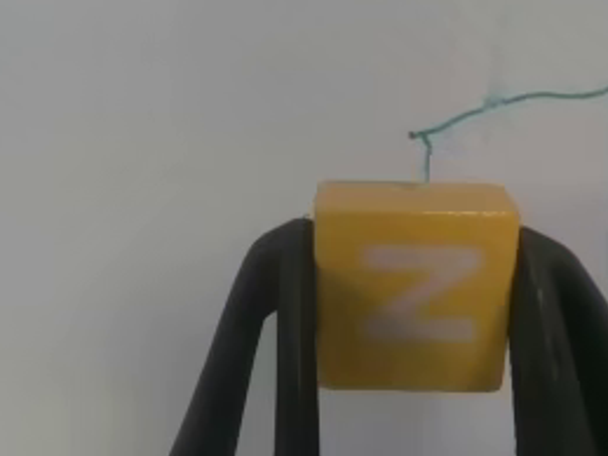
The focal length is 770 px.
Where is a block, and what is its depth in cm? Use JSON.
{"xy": [414, 240], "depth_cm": 11.2}
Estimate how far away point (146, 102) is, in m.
0.162
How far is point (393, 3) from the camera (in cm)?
15.7
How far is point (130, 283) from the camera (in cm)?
17.6
